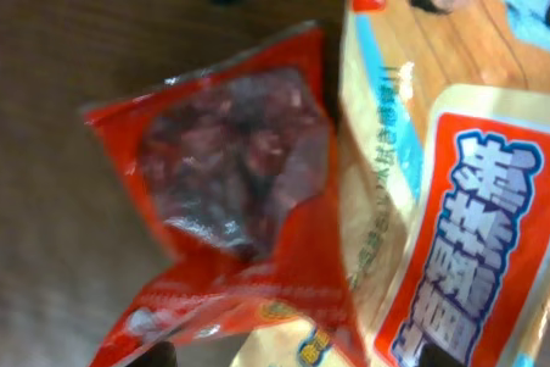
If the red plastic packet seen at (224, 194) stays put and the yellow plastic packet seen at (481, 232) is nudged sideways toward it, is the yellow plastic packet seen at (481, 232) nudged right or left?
Left

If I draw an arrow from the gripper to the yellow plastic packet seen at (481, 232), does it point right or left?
Right

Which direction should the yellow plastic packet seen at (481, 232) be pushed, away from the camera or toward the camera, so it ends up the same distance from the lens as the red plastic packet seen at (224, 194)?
Away from the camera

